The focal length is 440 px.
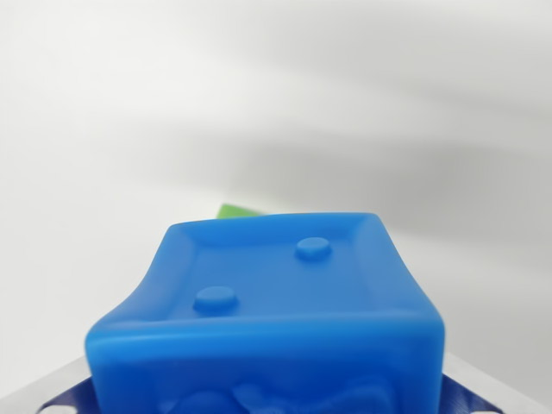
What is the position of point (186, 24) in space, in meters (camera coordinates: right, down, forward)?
(-0.058, -0.110, 0.264)

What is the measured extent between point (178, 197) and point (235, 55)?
100mm

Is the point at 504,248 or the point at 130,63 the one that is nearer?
the point at 130,63

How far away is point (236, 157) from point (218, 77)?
51 mm

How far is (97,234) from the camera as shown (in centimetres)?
30.3

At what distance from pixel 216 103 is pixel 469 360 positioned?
0.263m

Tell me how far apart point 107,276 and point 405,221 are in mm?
213

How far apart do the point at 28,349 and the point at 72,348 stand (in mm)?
33

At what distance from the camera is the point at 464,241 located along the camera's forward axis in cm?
30.3

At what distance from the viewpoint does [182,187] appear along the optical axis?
293mm

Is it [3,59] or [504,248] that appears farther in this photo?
[504,248]

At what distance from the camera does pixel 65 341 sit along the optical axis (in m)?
0.328

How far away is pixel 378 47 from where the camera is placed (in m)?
0.267

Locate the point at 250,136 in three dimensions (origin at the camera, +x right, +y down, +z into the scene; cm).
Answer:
(-2.1, -4.7, 28.3)

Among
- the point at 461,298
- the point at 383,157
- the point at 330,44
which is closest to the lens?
the point at 330,44

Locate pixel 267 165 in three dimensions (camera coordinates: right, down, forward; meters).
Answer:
(-0.010, -0.029, 0.288)

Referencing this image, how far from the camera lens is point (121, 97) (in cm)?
27.7

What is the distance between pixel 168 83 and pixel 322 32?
0.326ft

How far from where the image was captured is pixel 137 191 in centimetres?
29.4

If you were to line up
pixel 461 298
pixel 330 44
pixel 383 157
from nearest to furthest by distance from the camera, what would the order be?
1. pixel 330 44
2. pixel 383 157
3. pixel 461 298

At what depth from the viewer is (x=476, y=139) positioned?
283mm

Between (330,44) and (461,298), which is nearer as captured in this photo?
(330,44)

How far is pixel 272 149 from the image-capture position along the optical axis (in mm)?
286
